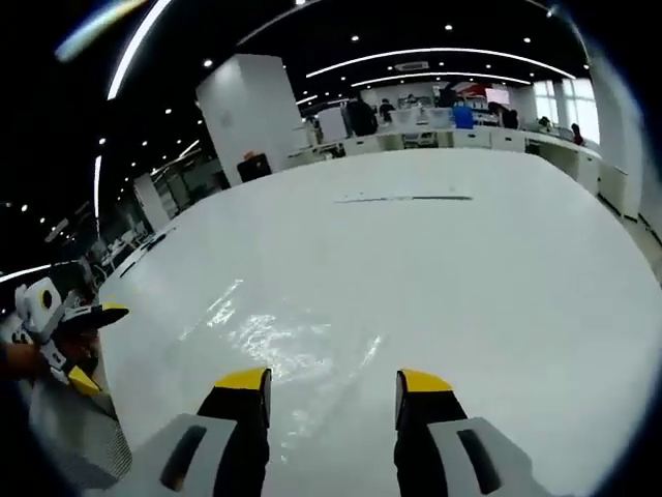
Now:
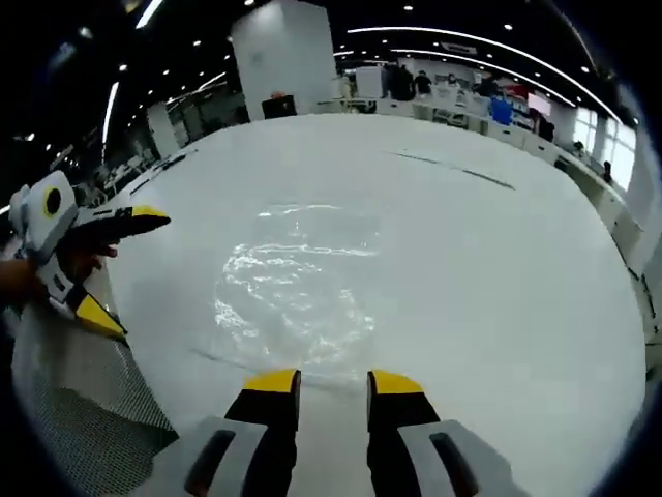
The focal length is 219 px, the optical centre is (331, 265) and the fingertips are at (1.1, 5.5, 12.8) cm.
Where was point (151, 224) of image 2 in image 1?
[117, 315]
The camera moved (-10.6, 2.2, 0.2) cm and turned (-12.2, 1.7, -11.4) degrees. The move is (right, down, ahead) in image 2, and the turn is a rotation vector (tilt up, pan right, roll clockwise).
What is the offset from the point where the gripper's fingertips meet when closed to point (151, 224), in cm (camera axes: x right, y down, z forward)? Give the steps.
Same point in image 1: (117, 315)
Lens distortion: too large to triangulate
Estimated depth: about 19.1 cm
Right of the camera: about -21.3 cm
Down from the camera: about -4.9 cm
Offset = (right, down, depth) - fingertips = (-21.3, -4.9, 19.1) - (1.1, 5.5, 12.8) = (-22.4, -10.4, 6.3) cm
Between the fingers? no
